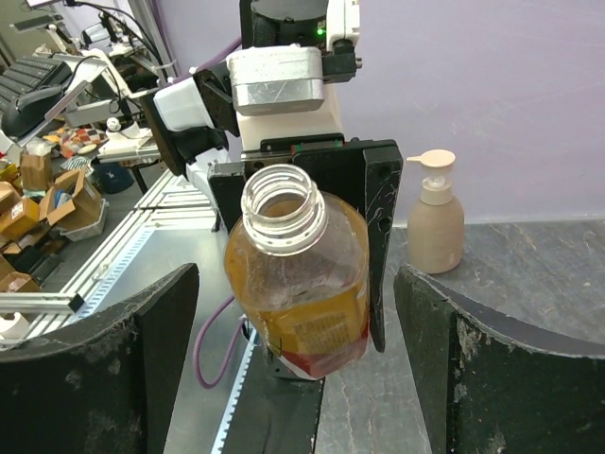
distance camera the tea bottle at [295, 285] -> The camera is 15.1 cm from the tea bottle at [295, 285].
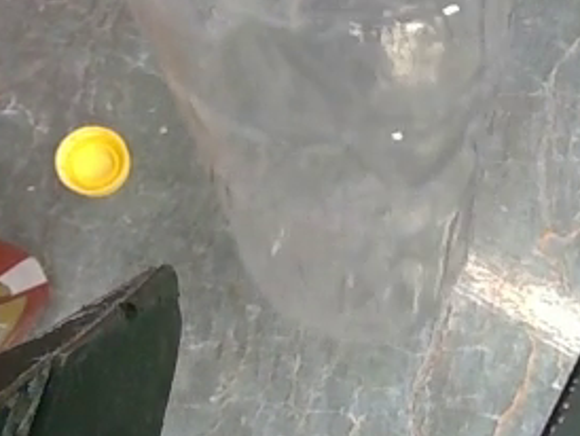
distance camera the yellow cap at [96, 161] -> The camera is 38.0 cm from the yellow cap at [96, 161].
